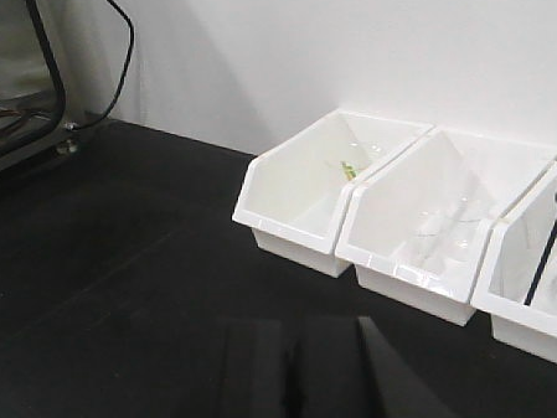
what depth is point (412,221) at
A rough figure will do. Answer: Roughly 74 centimeters from the viewpoint.
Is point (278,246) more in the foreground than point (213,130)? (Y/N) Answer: Y
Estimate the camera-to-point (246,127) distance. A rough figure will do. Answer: Roughly 103 centimeters.
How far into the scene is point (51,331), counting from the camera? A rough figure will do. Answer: Around 71 centimeters.
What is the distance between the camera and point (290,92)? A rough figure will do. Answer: 92 centimeters, roughly.
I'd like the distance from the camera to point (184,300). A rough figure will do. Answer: Roughly 73 centimeters.
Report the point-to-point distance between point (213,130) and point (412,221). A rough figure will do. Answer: About 47 centimeters.
